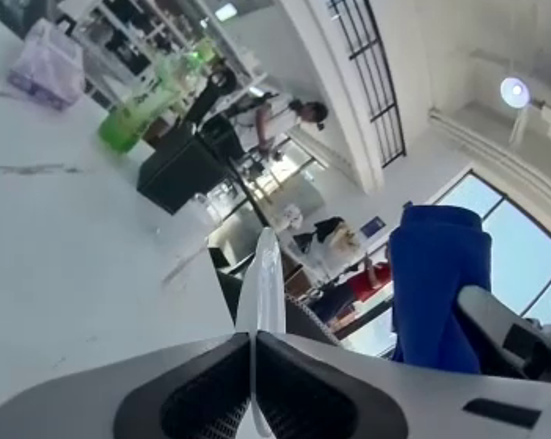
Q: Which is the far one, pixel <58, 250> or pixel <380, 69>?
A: Pixel <380, 69>.
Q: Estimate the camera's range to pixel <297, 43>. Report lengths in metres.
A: 2.78m.
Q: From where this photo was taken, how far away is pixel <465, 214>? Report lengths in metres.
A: 0.16m.
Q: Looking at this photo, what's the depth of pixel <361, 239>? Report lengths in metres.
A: 4.59m.
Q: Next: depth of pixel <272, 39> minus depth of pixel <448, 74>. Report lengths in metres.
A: -0.80m.
